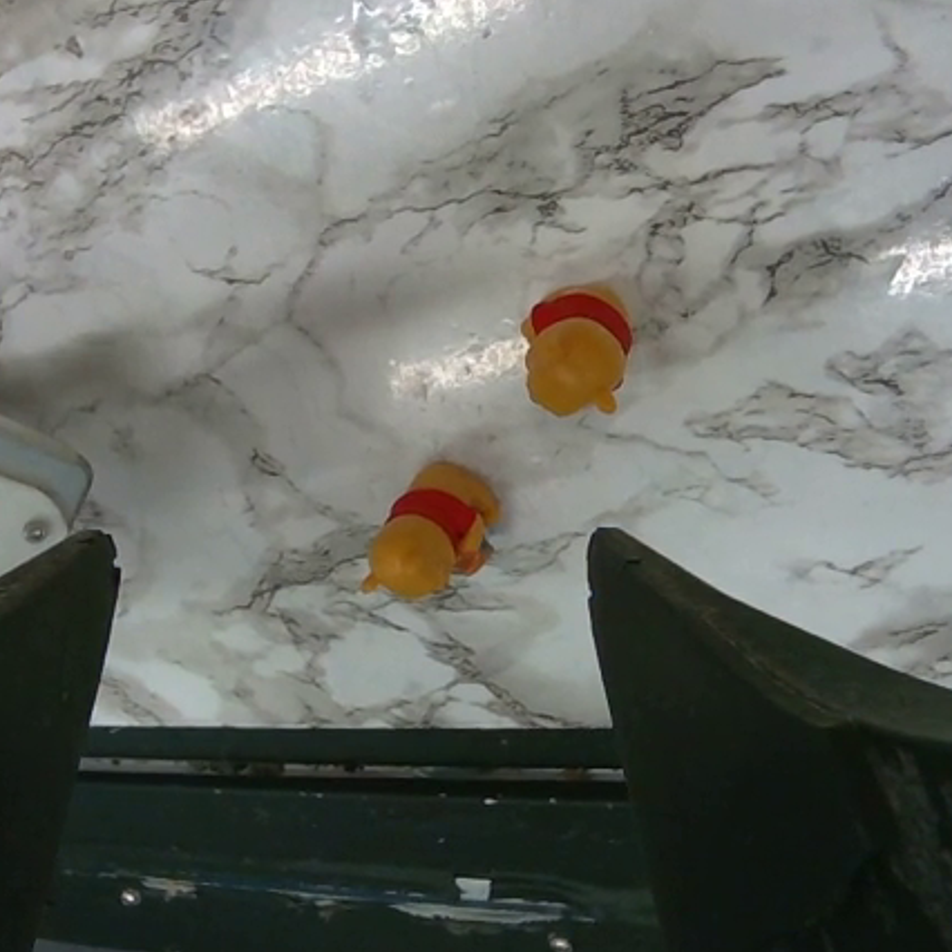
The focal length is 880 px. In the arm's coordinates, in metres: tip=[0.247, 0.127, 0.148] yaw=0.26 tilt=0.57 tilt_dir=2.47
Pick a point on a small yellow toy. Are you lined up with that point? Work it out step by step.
Small yellow toy: pixel (430, 541)
Spot straight below the gripper: (523, 325)
Gap right in the image ≈ -0.018 m
Gap up in the image ≈ -0.058 m
Image right, in the arm's axes = (cos(yaw), sin(yaw)) = (cos(0.26), sin(0.26)) = (0.966, 0.257)
Image up, in the arm's axes = (-sin(yaw), cos(yaw)) = (-0.257, 0.966)
Move = gap right * image right + gap up * image up = -0.018 * (0.966, 0.257) + (-0.058) * (-0.257, 0.966) = (-0.002, -0.061) m
New position = tip + move = (0.247, 0.127) + (-0.002, -0.061) = (0.245, 0.066) m
Length of the move = sqrt((-0.002)^2 + (-0.061)^2) = 0.061 m
Lined up (within 0.02 m)? 0.061 >= 0.02, so no
